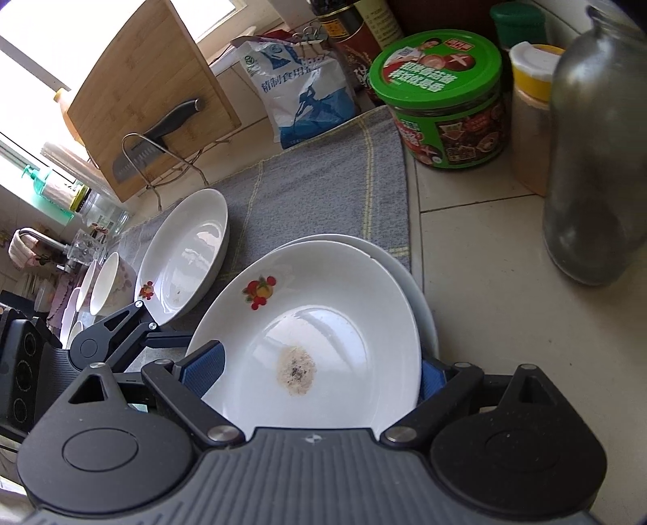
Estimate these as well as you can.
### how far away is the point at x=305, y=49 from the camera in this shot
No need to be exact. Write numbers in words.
Two hundred forty-six millimetres.

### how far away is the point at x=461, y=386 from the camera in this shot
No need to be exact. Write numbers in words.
Seventy-seven millimetres.

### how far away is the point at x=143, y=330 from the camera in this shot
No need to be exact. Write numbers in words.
Two hundred eleven millimetres.

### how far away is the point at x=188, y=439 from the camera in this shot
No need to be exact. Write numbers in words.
Fifty-three millimetres.

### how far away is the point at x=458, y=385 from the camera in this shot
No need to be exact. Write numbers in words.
Seventy-eight millimetres.

